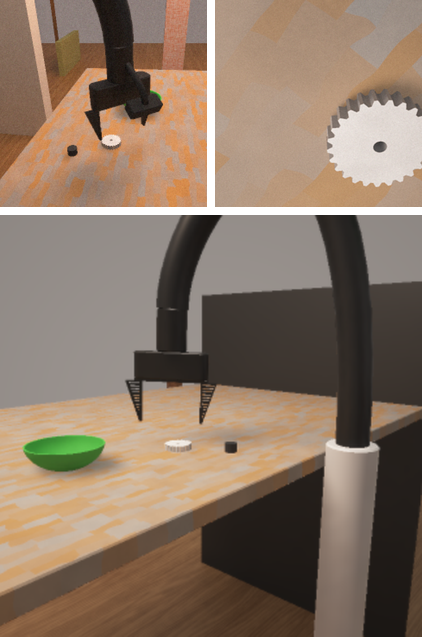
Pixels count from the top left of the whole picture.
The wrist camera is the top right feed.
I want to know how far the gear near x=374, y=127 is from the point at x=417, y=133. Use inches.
0.8

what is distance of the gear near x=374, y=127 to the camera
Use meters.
0.138

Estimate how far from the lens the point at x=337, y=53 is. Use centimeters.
13.3

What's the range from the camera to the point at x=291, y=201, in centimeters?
17.5

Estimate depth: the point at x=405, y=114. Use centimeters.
13.4

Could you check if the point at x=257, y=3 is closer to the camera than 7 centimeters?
No.

